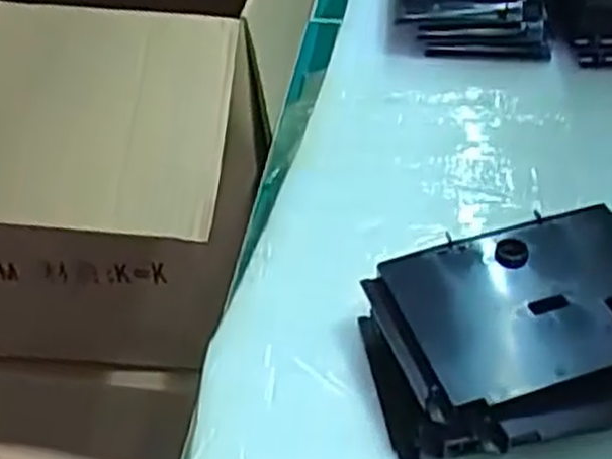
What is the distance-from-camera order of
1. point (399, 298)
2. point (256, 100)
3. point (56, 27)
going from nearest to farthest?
1. point (399, 298)
2. point (56, 27)
3. point (256, 100)

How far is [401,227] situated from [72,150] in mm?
243

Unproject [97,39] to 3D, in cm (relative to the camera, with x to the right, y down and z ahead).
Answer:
(-15.8, -14.5, 65.2)

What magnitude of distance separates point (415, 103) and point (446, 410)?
0.389 meters

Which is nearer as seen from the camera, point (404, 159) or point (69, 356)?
point (404, 159)

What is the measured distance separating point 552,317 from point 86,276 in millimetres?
521

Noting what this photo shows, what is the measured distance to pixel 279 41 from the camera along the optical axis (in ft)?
3.233

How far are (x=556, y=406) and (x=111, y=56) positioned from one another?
417 mm

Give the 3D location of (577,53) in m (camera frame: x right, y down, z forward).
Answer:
(0.266, -0.174, 0.779)

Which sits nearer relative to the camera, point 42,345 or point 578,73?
point 578,73

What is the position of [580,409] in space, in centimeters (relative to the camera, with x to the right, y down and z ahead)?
(15.1, 9.9, 43.1)

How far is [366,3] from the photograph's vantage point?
89.4 cm

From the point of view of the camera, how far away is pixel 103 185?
0.608m

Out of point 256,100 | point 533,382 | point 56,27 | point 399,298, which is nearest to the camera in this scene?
point 533,382

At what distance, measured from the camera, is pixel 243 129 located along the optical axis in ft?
2.376

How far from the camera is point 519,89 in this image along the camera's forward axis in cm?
76.2

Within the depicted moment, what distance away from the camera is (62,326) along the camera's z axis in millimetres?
897

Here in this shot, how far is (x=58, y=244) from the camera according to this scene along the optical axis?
79.6 cm

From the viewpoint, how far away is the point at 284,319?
1.809 feet

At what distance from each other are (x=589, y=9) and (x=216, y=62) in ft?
1.257

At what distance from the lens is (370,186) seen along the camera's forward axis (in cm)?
65.6

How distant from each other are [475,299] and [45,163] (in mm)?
338

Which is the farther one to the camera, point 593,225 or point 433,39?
point 433,39
